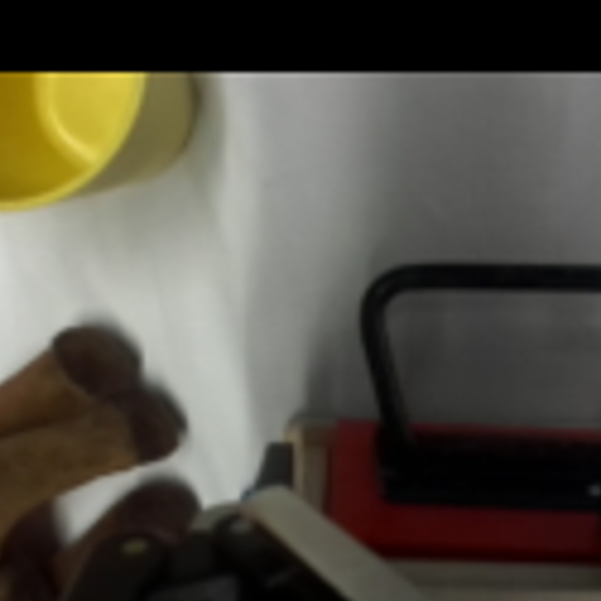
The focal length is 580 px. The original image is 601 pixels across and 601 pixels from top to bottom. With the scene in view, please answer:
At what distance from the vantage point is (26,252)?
9.31 inches

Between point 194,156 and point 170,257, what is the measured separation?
3.8cm

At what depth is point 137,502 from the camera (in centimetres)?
23.8

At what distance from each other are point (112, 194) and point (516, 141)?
149 millimetres

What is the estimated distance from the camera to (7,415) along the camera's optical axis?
22.0 cm

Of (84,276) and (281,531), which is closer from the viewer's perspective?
(281,531)

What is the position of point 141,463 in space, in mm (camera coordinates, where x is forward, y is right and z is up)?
(218, -60, -62)

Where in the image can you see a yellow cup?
(12,132)

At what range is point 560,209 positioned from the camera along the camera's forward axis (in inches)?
8.43

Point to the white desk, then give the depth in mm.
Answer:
[516, 175], 215 mm

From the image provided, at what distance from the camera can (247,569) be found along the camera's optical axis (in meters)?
0.094

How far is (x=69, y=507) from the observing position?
0.248 metres

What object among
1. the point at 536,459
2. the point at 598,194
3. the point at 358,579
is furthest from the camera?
the point at 598,194

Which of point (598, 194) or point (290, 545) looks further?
point (598, 194)

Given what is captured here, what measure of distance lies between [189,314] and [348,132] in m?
0.091

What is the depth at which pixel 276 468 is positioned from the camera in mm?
128

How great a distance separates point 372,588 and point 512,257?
16.4cm

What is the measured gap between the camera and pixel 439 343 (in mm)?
222

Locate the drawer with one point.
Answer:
[516,492]

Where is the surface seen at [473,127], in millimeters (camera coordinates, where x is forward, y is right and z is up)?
(214, 62, 61)
